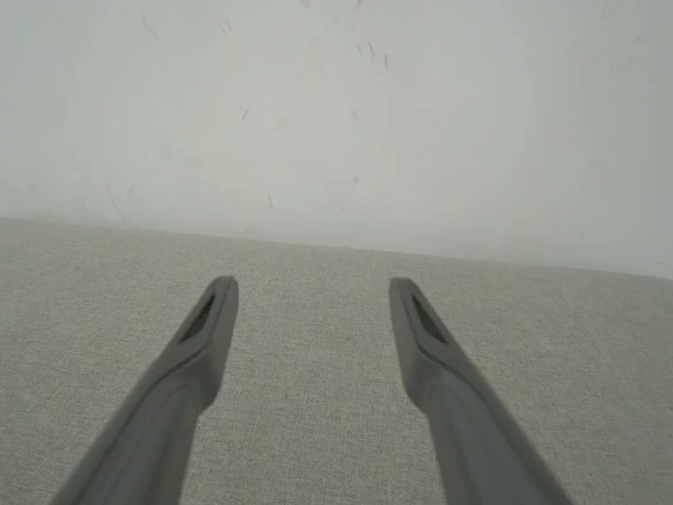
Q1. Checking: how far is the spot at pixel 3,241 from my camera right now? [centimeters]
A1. The spot at pixel 3,241 sits about 43.4 cm away.

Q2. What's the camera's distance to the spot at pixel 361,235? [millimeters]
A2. Its depth is about 599 mm.

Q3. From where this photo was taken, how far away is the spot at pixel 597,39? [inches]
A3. About 17.4 in.

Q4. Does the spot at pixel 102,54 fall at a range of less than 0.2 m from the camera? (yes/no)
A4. no

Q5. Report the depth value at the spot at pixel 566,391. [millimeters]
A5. About 284 mm.

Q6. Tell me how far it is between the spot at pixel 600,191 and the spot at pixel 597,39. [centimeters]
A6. My estimate is 17.6 cm.

